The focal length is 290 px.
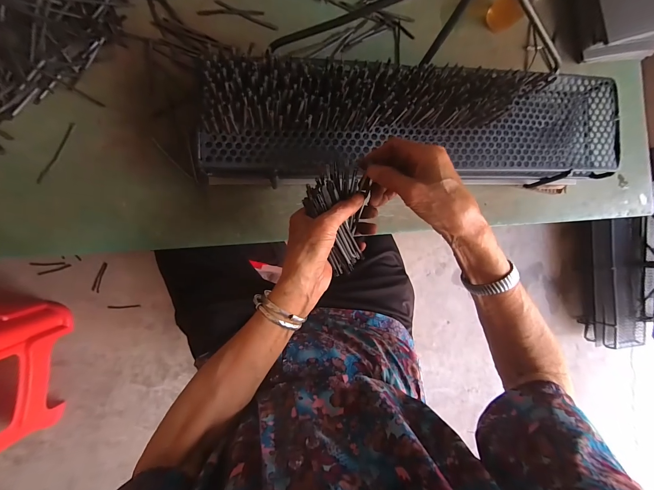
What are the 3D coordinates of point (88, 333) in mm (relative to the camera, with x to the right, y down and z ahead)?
(-779, 290, 940)

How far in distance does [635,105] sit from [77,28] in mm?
957

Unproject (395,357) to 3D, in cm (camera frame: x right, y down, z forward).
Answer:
(10.4, 17.2, 44.0)

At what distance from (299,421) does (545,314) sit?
1.41m

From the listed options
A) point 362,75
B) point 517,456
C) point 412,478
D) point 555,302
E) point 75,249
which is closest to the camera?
point 412,478

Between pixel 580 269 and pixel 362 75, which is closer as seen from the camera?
pixel 362 75

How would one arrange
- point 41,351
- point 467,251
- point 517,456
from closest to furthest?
1. point 517,456
2. point 467,251
3. point 41,351

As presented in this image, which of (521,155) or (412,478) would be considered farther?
(521,155)

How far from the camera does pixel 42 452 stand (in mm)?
944

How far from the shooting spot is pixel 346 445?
0.26 m

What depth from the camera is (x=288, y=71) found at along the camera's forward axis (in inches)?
13.51

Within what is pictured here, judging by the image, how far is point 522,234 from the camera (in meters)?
1.23

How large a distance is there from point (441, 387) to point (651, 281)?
100.3cm

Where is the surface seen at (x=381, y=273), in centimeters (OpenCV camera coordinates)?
(10.6, 5.5, 56.5)

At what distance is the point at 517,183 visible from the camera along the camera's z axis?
1.661 feet

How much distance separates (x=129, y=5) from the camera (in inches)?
16.35

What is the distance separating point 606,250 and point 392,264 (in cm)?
109.2

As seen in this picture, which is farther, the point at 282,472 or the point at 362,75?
the point at 362,75

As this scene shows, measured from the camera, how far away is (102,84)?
1.346ft

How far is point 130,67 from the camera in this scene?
413 mm

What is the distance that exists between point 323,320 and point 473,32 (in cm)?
57.8

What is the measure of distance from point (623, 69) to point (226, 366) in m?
0.84

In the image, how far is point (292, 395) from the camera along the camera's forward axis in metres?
0.32
